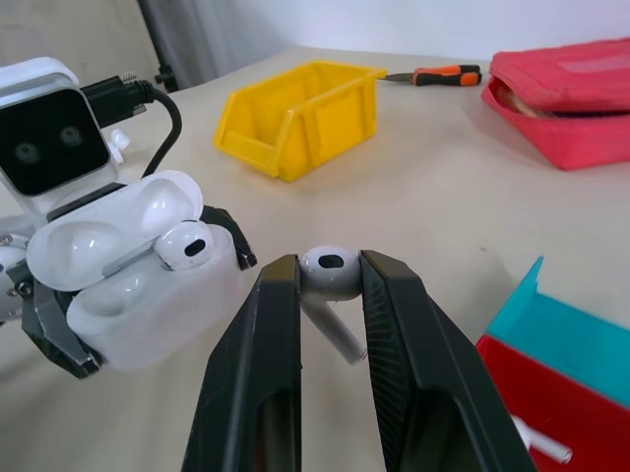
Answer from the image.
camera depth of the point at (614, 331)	21.4cm
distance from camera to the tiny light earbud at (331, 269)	9.9cm
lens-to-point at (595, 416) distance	16.2cm
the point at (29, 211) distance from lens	16.8cm
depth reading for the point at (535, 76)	39.4cm
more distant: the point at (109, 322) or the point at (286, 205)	the point at (286, 205)
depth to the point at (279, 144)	38.2cm
